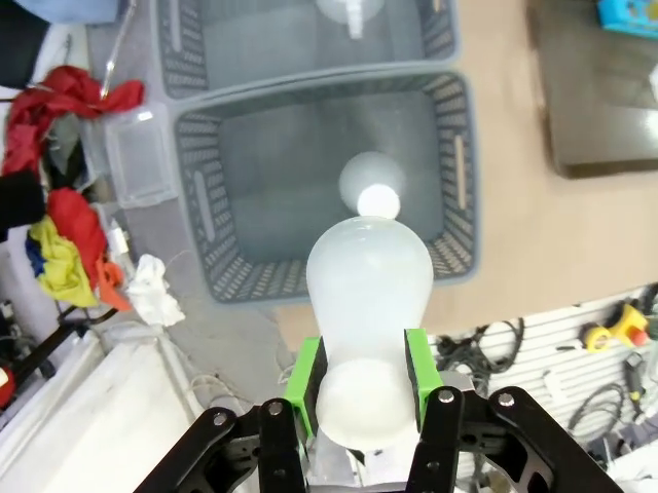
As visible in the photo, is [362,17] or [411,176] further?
[411,176]

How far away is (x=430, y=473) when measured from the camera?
0.244ft

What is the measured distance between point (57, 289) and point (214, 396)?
0.911 m

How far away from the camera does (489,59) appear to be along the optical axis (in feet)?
1.366

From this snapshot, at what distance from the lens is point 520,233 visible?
49.3 centimetres

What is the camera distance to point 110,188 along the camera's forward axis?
1.363 m

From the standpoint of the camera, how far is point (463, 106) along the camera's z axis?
34.2 centimetres

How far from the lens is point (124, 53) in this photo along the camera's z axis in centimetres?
119.9

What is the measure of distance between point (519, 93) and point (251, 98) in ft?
1.143

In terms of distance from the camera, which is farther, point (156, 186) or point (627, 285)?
point (156, 186)

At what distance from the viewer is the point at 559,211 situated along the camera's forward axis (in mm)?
478

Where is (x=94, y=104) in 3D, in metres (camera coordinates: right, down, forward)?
(-0.971, -0.606, 1.225)

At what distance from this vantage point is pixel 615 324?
65.2 centimetres

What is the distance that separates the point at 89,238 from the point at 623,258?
161.8 cm

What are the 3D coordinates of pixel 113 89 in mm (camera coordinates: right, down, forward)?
(-892, -664, 1244)

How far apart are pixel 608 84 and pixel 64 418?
1.805 meters

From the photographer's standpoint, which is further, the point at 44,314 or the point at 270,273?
the point at 44,314

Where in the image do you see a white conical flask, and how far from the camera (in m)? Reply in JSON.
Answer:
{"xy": [368, 297], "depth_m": 0.175}
